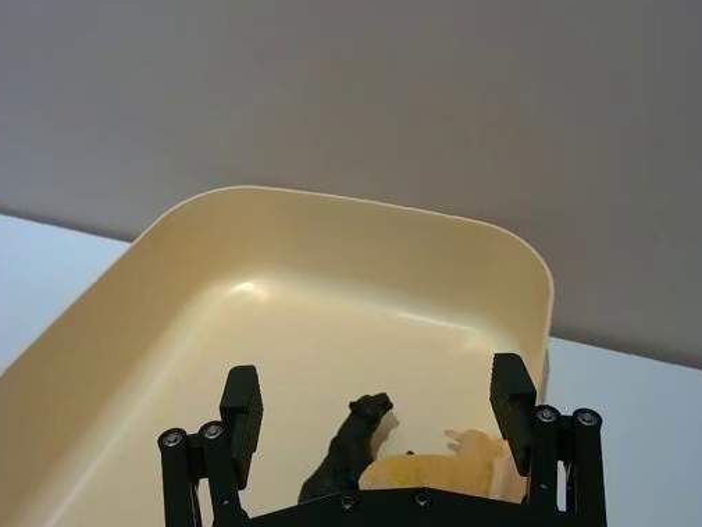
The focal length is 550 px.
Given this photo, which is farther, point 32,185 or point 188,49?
point 32,185

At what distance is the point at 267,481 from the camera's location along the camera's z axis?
0.998 feet

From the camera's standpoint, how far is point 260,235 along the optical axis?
382mm

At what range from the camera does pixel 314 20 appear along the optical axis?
261mm

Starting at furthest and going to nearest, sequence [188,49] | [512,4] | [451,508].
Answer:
[188,49]
[512,4]
[451,508]

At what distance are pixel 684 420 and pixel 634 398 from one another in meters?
0.03

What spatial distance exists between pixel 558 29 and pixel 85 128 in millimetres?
321

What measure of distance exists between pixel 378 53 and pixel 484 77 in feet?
0.17

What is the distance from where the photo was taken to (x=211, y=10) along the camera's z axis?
0.28 metres

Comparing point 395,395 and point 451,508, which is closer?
point 451,508

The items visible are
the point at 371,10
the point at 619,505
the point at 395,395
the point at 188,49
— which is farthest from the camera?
the point at 395,395

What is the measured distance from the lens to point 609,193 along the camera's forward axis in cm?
26.8

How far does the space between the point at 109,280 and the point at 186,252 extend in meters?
0.06

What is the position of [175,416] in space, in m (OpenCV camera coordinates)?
(-0.107, 0.094, 0.338)

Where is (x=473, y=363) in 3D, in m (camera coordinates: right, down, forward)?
(0.076, 0.062, 0.337)

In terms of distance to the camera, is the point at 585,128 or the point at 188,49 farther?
the point at 188,49

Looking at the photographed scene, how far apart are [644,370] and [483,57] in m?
0.21

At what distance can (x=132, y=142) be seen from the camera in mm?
382

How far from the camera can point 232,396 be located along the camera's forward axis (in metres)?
0.16

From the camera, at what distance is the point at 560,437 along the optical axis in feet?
0.48

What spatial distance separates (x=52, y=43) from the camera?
33.9 centimetres

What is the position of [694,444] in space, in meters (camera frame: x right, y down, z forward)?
(0.186, 0.098, 0.291)

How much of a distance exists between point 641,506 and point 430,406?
118 mm
